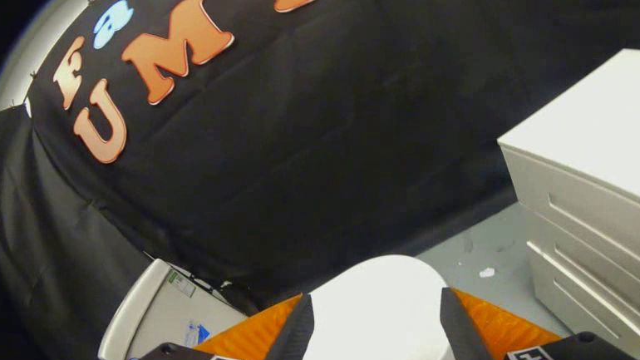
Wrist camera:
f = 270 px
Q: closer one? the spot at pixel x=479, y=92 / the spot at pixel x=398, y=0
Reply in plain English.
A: The spot at pixel x=398, y=0 is in front.
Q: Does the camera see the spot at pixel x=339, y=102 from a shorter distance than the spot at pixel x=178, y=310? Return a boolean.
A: False
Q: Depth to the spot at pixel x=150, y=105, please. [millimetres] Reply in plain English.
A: Depth: 775mm.
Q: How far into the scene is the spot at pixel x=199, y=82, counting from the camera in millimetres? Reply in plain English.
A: Around 765mm.
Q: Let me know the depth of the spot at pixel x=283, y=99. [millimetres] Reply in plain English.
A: Approximately 811mm.
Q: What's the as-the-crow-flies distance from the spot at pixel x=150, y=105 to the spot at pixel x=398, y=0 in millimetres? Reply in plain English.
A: Looks like 908mm.
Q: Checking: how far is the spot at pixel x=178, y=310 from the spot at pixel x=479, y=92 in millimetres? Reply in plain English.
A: 1135mm or so.
